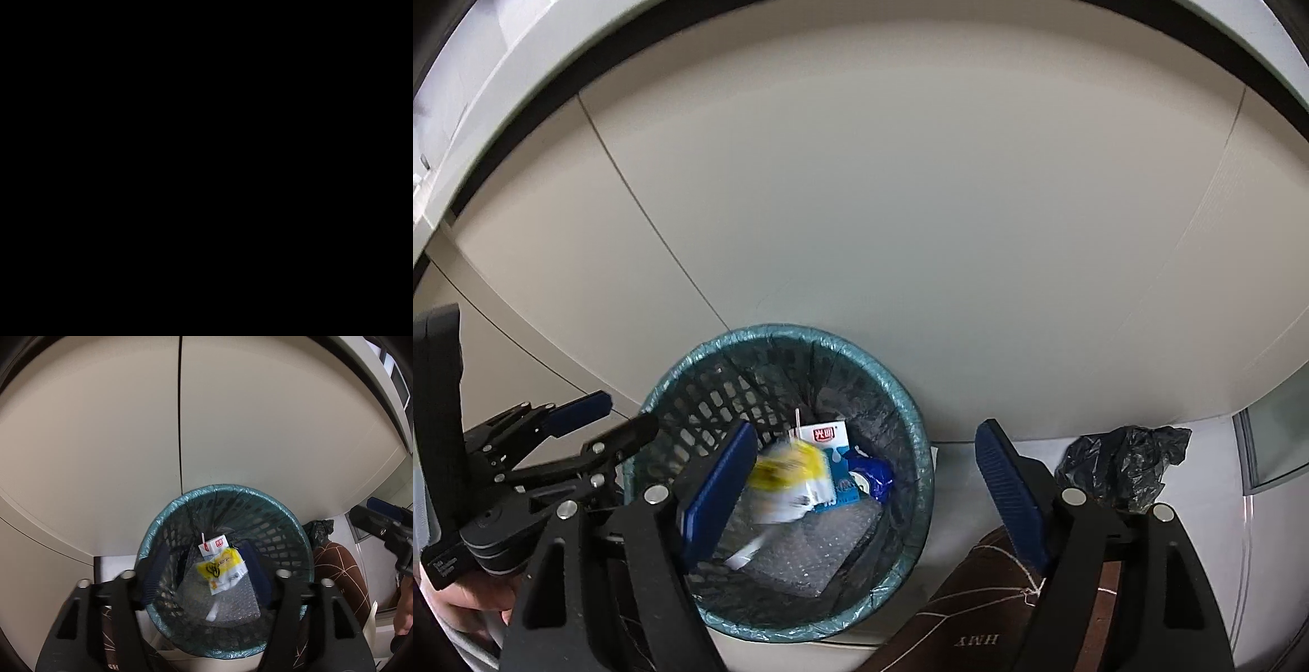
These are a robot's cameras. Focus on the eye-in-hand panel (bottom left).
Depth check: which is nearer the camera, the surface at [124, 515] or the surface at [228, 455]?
The surface at [228, 455] is closer to the camera.
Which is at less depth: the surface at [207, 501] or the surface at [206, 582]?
The closer one is the surface at [207, 501].
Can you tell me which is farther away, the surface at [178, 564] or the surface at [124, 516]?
My answer is the surface at [178, 564].
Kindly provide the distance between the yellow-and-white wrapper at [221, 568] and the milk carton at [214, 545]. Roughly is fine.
Around 6 cm.
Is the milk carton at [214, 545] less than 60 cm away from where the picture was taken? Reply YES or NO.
YES
